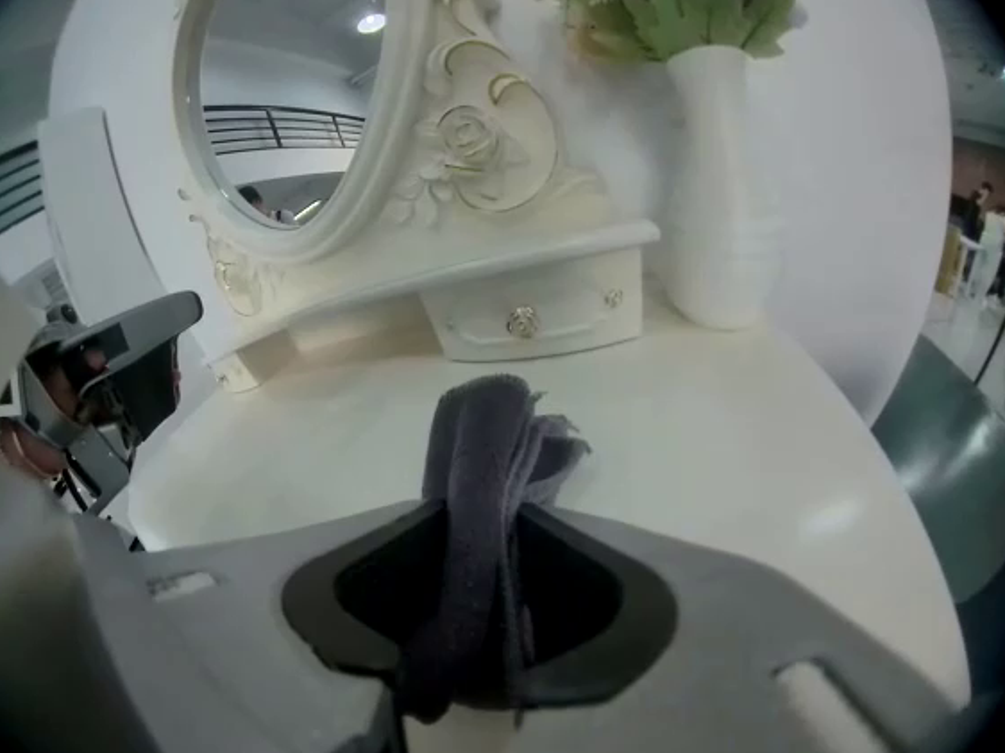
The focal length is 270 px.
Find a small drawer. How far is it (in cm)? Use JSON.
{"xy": [571, 306], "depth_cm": 18.5}
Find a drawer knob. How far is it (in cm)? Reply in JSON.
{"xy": [523, 324], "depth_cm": 19.2}
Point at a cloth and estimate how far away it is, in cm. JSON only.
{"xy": [494, 455], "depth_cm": 10.3}
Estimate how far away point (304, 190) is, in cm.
347.2
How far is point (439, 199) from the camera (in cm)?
26.9
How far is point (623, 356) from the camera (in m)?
0.189
